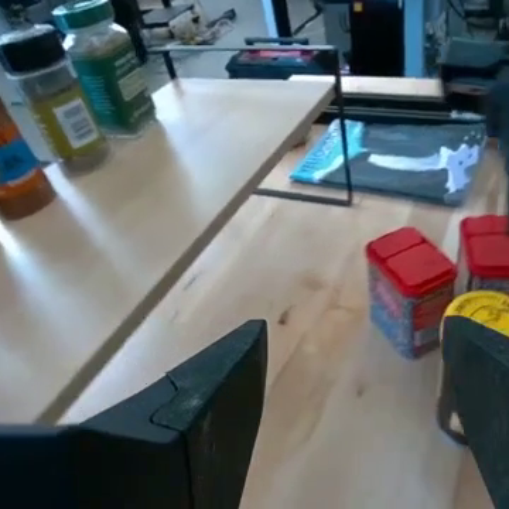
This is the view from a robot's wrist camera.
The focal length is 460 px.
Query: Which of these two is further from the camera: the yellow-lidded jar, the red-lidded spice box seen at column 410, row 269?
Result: It would be the red-lidded spice box.
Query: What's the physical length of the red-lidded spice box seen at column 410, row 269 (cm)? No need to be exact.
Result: Best guess, 10 cm.
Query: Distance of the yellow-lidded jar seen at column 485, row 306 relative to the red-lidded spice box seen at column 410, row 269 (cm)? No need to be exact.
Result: Just about 8 cm.
